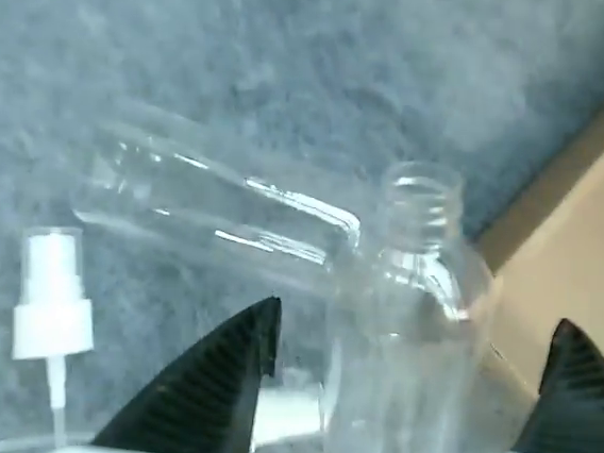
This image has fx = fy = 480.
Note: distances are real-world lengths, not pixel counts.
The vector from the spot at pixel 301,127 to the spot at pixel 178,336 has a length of 88 mm.
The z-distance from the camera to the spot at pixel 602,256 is 177 mm.
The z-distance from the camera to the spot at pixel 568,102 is 181 mm.
